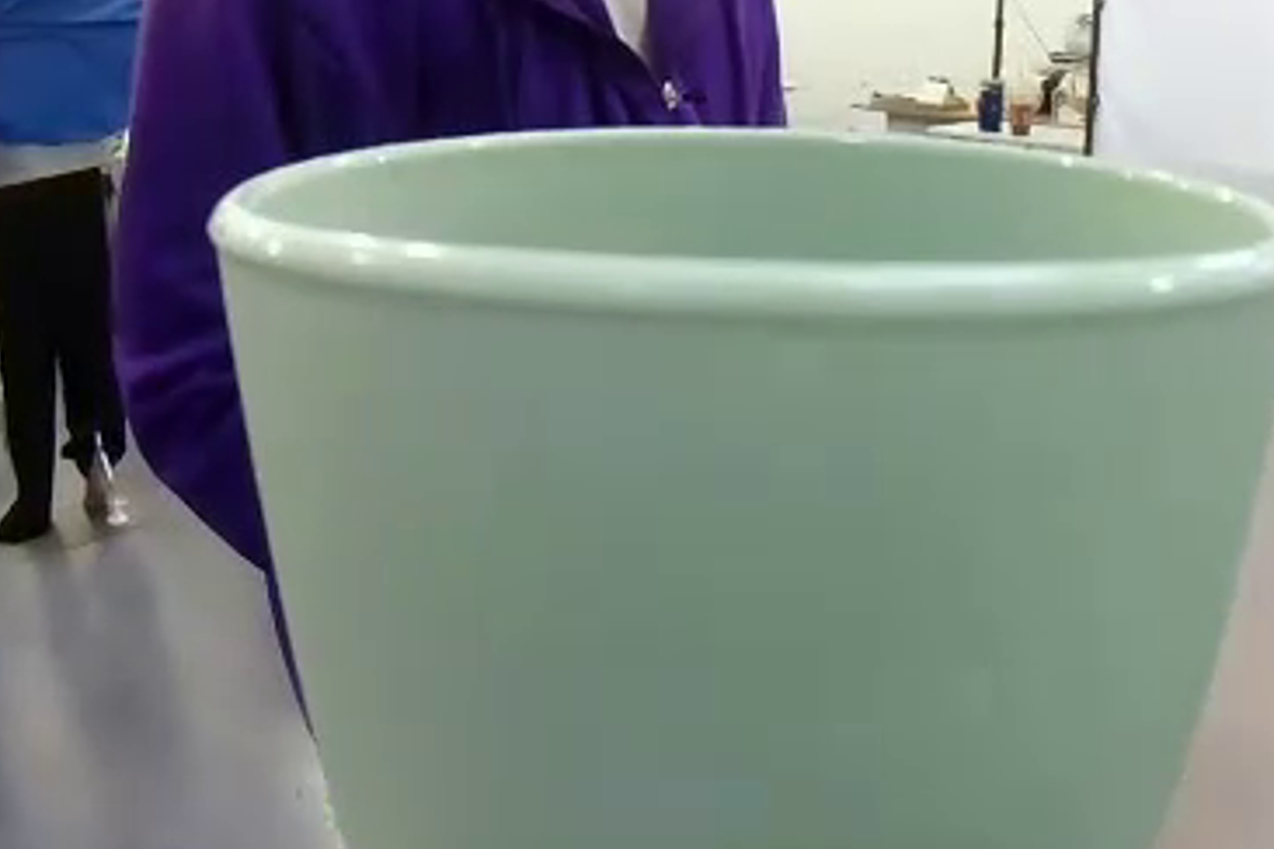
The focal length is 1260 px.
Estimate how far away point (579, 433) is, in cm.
5.7
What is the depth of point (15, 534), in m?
2.83
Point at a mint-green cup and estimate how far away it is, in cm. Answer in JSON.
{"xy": [757, 502], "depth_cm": 5.8}
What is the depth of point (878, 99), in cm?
449.6
